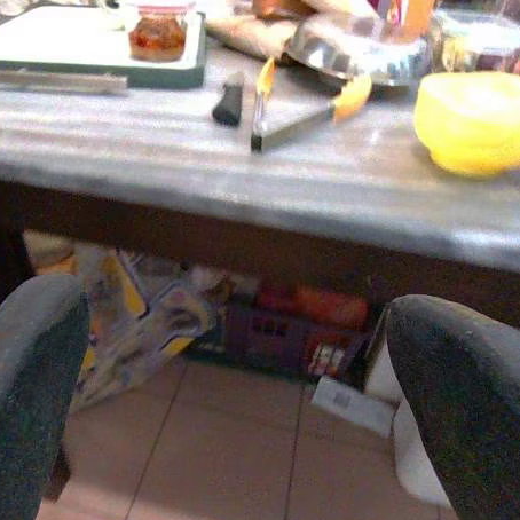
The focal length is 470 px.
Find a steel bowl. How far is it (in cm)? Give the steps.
Pixel: (340, 45)
Opposite edges: (293, 37), (429, 59)
Span in the image = √((429 - 293)² + (59 - 37)²) = 138 px
Physical span ≈ 14.9 cm
Depth = focal length · physical span / span in the image = 470 · 14.9 / 138 = 50.7 cm
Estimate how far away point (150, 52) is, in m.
0.493
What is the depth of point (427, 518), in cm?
84.7
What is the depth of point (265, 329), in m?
1.019
